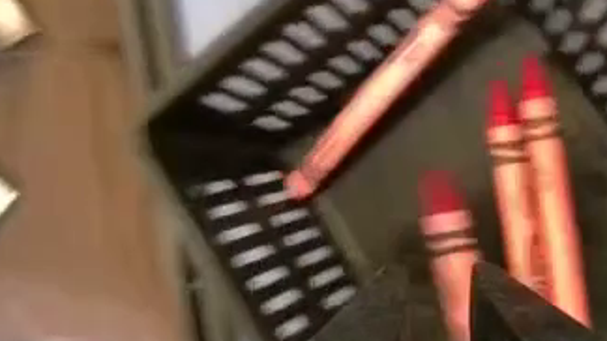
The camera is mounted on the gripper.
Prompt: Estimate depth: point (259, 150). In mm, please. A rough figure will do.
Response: About 179 millimetres from the camera.

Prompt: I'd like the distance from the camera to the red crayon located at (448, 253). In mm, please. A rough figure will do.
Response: Somewhere near 167 millimetres.

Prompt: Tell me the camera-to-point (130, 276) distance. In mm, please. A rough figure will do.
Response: It's about 226 millimetres away.

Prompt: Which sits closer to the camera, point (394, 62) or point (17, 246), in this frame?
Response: Pretty sure it's point (394, 62).

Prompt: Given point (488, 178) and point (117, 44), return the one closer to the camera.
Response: point (488, 178)

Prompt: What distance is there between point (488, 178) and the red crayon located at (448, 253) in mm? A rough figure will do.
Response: They're about 24 millimetres apart.

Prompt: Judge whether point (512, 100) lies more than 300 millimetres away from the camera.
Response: no

